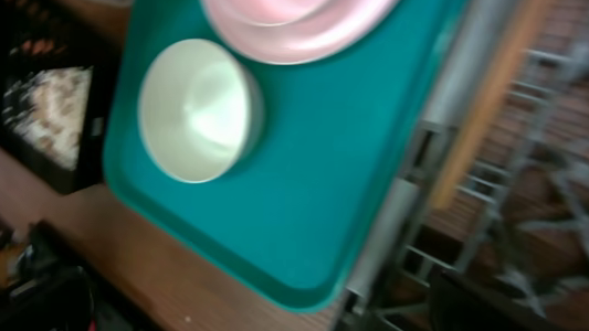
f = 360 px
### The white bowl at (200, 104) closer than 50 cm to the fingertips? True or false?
true

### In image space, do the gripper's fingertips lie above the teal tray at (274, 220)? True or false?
false

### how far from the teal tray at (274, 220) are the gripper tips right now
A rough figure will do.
about 23 cm

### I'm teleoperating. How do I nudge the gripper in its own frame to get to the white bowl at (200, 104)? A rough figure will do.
6 cm to the left, 3 cm down, 26 cm forward

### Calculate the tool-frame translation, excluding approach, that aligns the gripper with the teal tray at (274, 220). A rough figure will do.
1 cm to the right, 11 cm down

